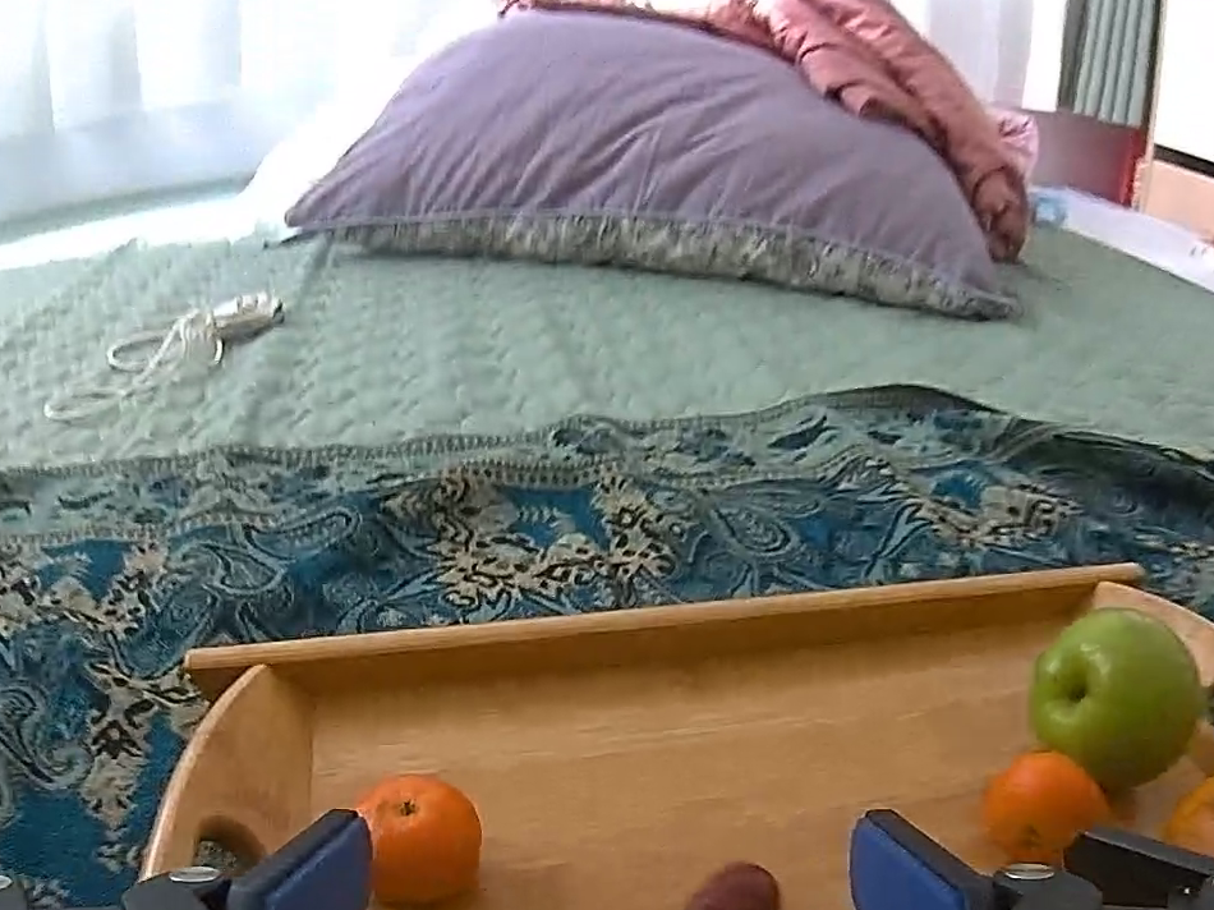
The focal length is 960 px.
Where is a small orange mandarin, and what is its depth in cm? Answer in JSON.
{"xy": [423, 835], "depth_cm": 22.9}
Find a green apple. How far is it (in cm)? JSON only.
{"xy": [1114, 699], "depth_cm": 25.4}
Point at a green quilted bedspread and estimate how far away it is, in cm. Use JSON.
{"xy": [622, 349], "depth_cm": 64.4}
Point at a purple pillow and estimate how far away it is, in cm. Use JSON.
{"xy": [663, 143], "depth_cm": 78.9}
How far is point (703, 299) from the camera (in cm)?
76.3
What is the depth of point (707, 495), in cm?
45.4
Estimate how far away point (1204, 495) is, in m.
0.460
